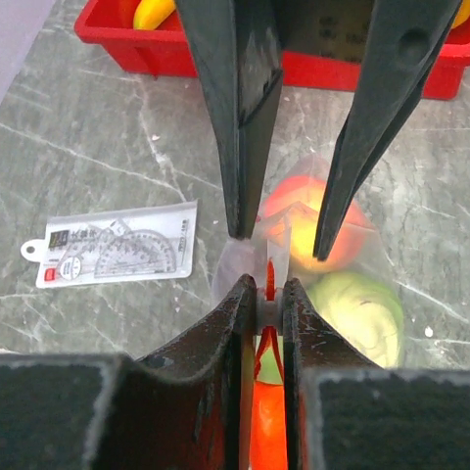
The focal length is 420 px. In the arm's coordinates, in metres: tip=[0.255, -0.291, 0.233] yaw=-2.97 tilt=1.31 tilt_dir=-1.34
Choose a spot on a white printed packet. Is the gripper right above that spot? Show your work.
White printed packet: pixel (121, 245)
Where the gripper would land: (343, 367)
Gap right in the picture ≈ -0.223 m
Gap up in the picture ≈ 0.124 m
Picture right, in the arm's axes = (cos(yaw), sin(yaw)) = (cos(-2.97), sin(-2.97)) = (-0.985, -0.171)
Picture up, in the arm's axes = (-sin(yaw), cos(yaw)) = (0.171, -0.985)
Move = gap right · picture right + gap up · picture up = -0.223 · (-0.985, -0.171) + 0.124 · (0.171, -0.985) = (0.241, -0.084) m
New position = tip + move = (0.255, -0.291) + (0.241, -0.084) = (0.496, -0.375) m
Distance to move = √(0.241² + (-0.084)²) = 0.255 m
Lined up (within 0.02 m)? 0.255 ≥ 0.02, so no
